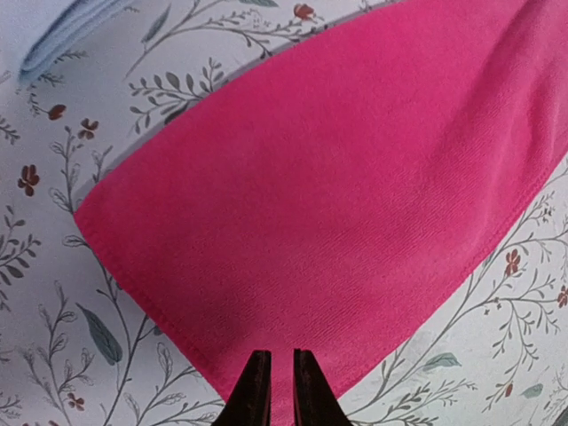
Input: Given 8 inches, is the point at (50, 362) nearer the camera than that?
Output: Yes
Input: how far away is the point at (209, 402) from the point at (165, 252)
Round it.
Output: Around 3 inches
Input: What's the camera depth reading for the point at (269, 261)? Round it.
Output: Around 5 inches
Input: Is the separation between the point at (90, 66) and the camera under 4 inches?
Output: No
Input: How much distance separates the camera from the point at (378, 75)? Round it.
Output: Around 5 inches
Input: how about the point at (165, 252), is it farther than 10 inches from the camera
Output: No
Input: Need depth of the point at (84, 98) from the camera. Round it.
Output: Around 5 inches
